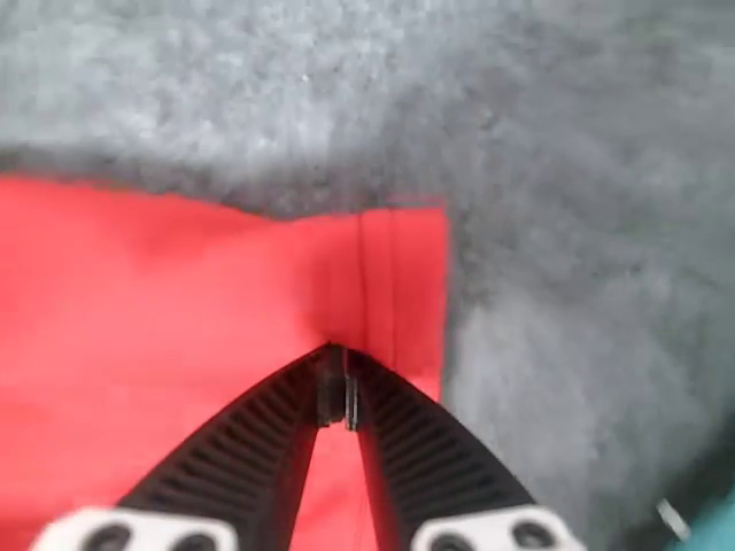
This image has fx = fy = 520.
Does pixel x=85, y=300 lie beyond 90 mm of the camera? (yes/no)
yes
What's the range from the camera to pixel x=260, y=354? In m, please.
0.13 m
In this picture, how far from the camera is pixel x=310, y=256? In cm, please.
12 cm
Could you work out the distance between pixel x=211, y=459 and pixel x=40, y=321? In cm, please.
7 cm
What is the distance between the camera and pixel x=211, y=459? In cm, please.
9 cm
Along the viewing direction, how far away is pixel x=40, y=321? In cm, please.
13 cm
